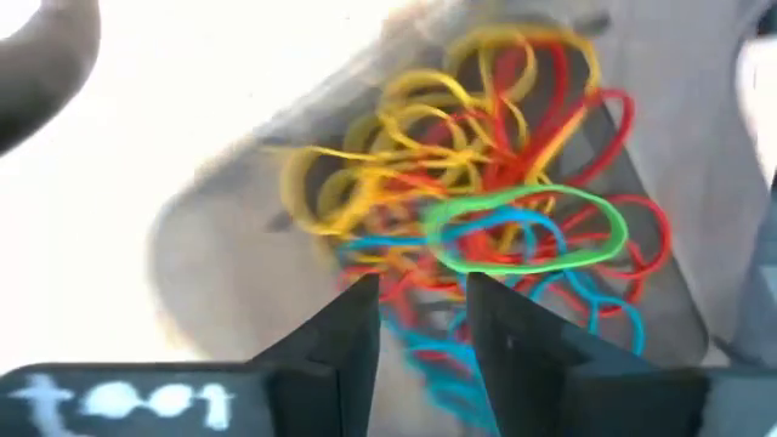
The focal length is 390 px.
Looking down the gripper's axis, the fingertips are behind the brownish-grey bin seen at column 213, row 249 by 2.4 inches.
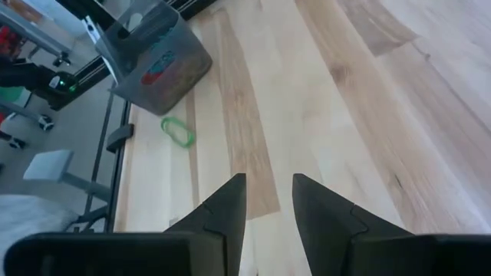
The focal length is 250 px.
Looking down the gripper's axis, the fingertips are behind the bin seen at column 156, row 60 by 9.3 inches.
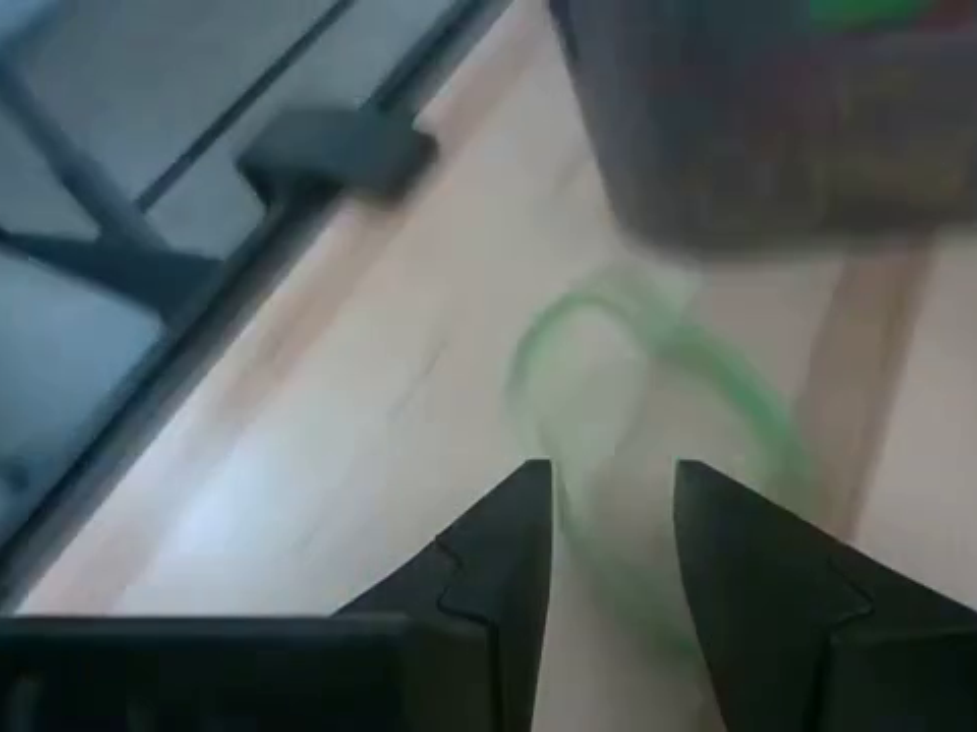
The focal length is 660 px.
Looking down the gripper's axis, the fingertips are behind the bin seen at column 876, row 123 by 0.9 inches.
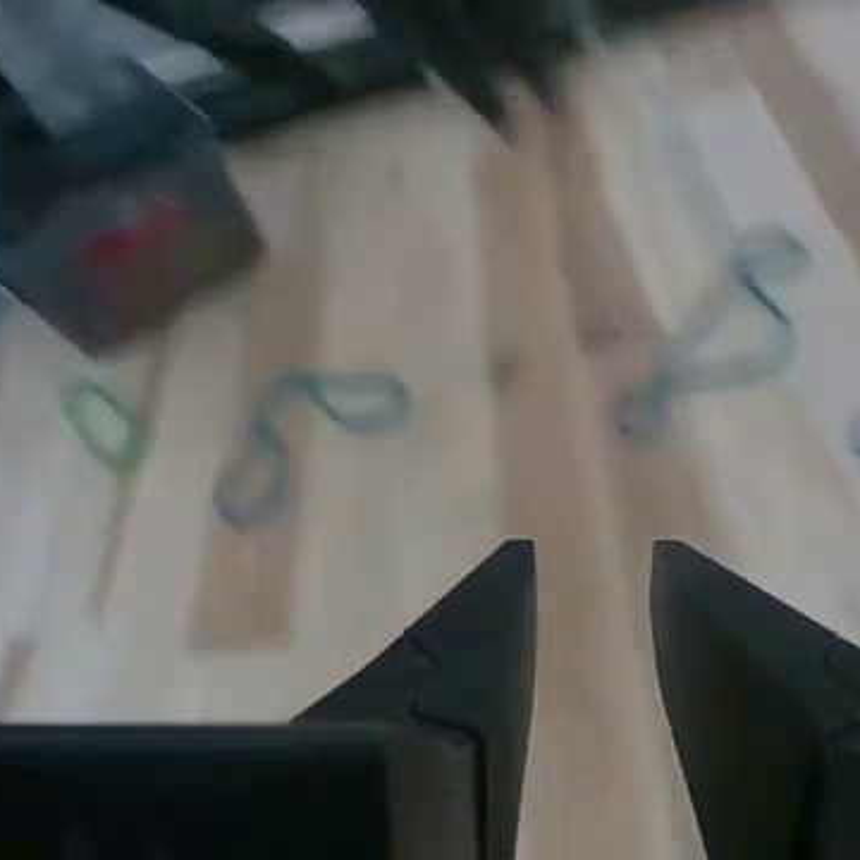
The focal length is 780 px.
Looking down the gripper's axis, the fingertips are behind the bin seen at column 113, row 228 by 12.3 inches.
